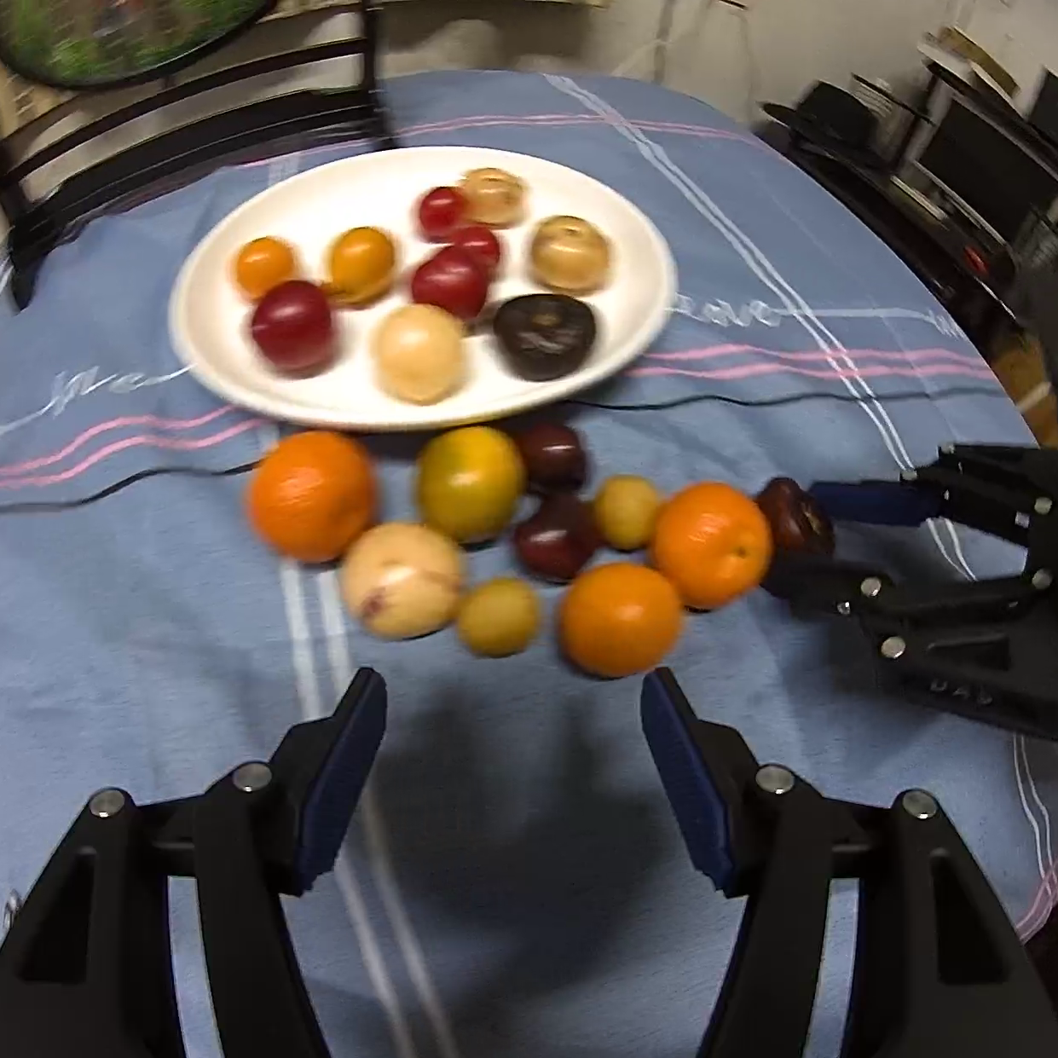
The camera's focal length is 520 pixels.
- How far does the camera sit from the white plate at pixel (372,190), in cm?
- 27.8 centimetres.
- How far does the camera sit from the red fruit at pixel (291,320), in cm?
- 18.7 centimetres.
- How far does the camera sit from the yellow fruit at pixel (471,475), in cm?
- 17.1 centimetres.
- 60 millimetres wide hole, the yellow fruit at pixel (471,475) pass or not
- Yes.
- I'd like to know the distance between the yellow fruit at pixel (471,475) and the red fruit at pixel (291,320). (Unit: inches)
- 4.1 inches.
